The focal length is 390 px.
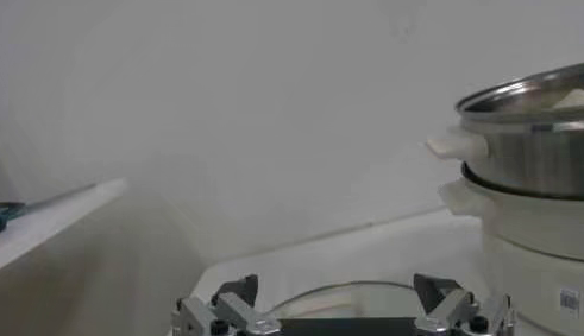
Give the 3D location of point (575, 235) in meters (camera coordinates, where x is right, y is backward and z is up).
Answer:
(0.223, -0.293, -0.053)

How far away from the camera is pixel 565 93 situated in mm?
475

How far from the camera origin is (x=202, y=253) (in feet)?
2.554

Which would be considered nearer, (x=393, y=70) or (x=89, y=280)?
(x=393, y=70)

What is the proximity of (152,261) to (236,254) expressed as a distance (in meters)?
0.170

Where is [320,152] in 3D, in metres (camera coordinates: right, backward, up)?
(0.052, -0.715, 0.027)

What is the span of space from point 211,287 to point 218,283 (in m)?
0.015

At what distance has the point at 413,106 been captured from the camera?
68.3 cm

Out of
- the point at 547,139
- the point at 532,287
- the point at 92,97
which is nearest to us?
the point at 547,139

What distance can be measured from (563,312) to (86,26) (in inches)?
30.91

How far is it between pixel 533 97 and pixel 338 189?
13.95 inches

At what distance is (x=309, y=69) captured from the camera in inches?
26.92

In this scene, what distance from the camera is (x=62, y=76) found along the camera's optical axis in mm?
721

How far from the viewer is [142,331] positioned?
32.55 inches

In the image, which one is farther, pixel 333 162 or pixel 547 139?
pixel 333 162

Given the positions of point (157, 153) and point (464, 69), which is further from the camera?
point (157, 153)

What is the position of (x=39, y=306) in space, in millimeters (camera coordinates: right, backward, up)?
(-527, -826, -291)

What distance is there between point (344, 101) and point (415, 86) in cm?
12.5

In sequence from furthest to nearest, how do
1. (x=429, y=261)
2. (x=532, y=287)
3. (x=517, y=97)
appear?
(x=429, y=261)
(x=517, y=97)
(x=532, y=287)

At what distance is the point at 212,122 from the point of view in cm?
71.8

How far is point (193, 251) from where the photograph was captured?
0.778m

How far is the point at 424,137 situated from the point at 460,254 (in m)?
0.236

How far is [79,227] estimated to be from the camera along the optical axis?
78.0 centimetres
